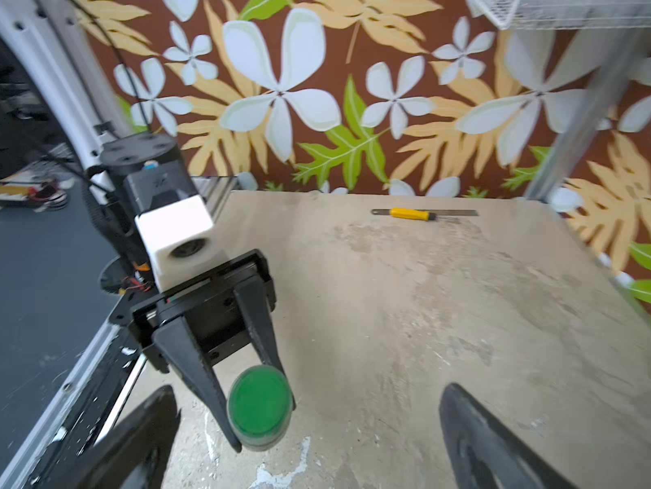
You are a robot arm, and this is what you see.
How far into the scene is the point at <299, 68>, counting from the camera? Round it. Answer: 53 centimeters.
Please determine how far apart the point at <29, 223> and the point at <612, 128> are. Round it. Answer: 117 centimeters.
How far is the point at <123, 285> from where the picture was taken? Round it. Answer: 43 centimeters.
